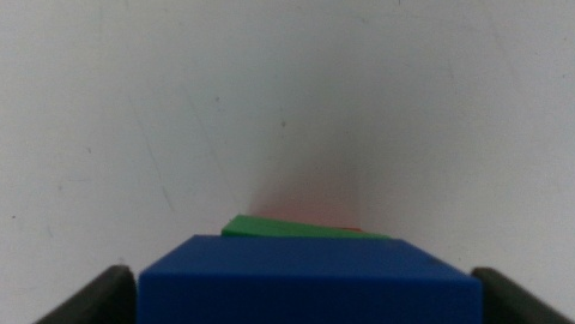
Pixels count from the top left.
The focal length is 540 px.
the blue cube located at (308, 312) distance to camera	10.2 cm.
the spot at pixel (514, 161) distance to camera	24.1 cm.
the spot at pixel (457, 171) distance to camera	24.1 cm.
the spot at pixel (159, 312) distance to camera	10.0 cm.
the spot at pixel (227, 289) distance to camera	10.1 cm.
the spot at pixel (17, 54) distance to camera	23.0 cm.
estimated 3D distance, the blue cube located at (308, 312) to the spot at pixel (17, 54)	19.0 cm.
